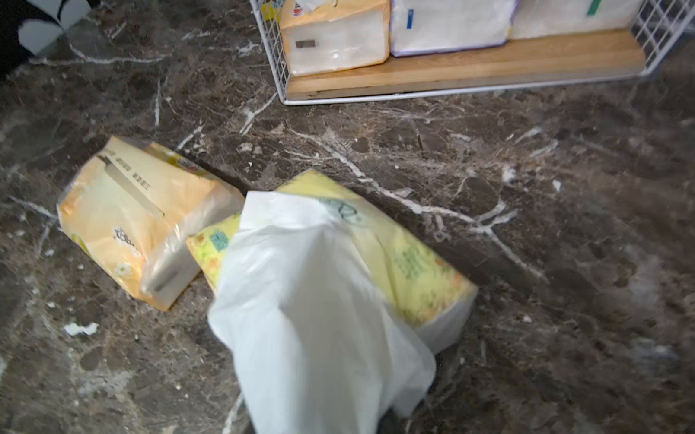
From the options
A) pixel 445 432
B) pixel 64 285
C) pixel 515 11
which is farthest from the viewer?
pixel 515 11

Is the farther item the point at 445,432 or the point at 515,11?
the point at 515,11

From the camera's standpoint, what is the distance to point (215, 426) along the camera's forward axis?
16.0 cm

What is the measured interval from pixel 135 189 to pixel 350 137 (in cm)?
17.5

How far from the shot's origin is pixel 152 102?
33.6 cm

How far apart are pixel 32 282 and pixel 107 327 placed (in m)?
0.10

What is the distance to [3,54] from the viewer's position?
17.32 inches

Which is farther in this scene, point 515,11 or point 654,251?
point 515,11

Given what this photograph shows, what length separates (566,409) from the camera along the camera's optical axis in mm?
154

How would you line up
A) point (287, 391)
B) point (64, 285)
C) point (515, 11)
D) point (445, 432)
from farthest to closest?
point (515, 11)
point (64, 285)
point (445, 432)
point (287, 391)

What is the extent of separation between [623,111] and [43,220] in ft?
1.69

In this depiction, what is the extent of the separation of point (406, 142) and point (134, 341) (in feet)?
0.84

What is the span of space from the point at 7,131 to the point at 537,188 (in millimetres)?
600

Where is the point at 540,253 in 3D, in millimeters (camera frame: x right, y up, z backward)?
(122, -22, -197)

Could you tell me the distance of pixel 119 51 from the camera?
410 mm

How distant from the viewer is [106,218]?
0.591ft

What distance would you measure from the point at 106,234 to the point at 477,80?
311 mm

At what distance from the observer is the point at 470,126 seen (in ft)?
0.85

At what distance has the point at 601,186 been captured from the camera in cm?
21.7

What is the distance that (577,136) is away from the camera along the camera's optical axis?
0.790 ft

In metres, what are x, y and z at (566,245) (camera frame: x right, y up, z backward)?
(0.138, -0.018, -0.198)

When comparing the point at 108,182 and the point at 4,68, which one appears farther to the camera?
the point at 4,68

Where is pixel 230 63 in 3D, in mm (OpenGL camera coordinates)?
(-145, 175, -354)
